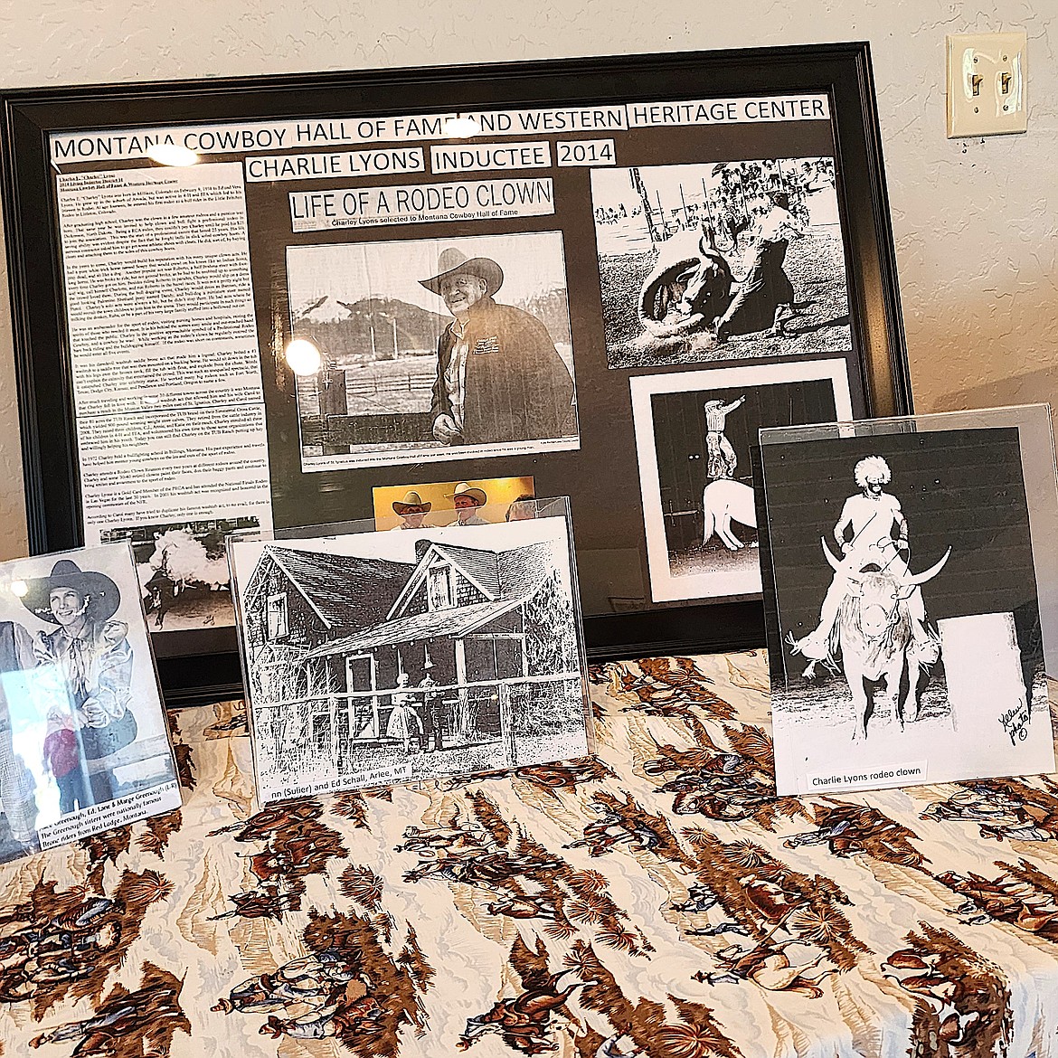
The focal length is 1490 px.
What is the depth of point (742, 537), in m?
1.43
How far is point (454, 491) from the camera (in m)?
1.41
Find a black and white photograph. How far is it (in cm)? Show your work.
Position in the image: (410, 654)
Edge pixels: (249, 673), (579, 638)
Span in the image = sqrt((579 - 249)^2 + (673 - 638)^2) = 332 px
Actual span: about 27.9 cm
Depth = focal length * actual span / span in the image = 1490 * 27.9 / 332 = 125.2 cm
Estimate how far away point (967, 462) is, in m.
1.23
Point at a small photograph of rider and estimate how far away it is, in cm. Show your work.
Position in the image: (721, 261)
Edge pixels: (599, 261), (844, 259)
Span in the image = sqrt((844 - 599)^2 + (261 - 259)^2) = 245 px
Actual span: about 23.7 cm
Depth = focal length * actual span / span in the image = 1490 * 23.7 / 245 = 144.1 cm
